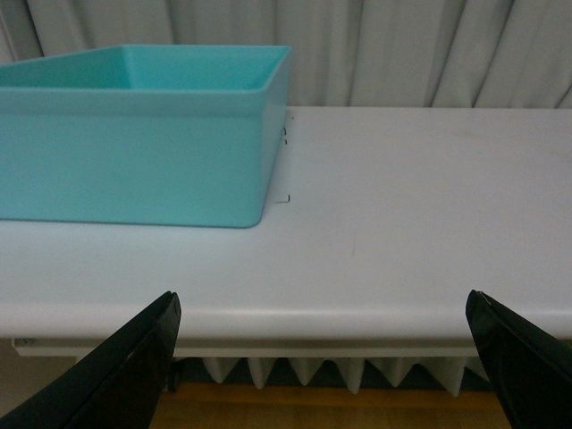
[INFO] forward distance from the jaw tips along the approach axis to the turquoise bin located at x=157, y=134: 185 mm.
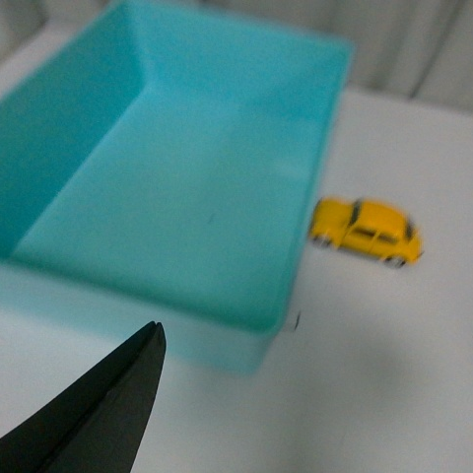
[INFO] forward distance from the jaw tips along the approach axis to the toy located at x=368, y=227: 224 mm.
